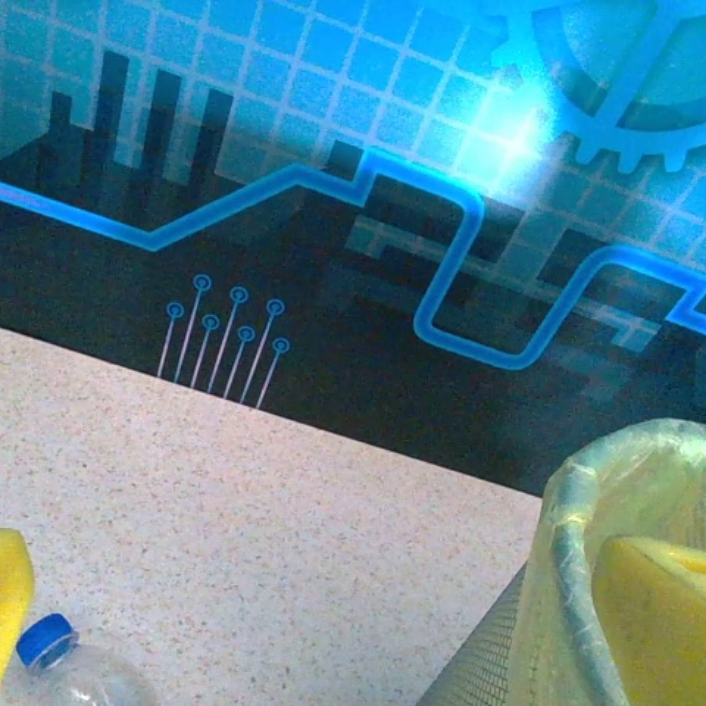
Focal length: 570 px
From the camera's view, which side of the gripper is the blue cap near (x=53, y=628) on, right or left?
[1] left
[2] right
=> 1
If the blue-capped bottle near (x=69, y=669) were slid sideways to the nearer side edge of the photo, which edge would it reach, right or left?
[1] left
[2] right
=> 1
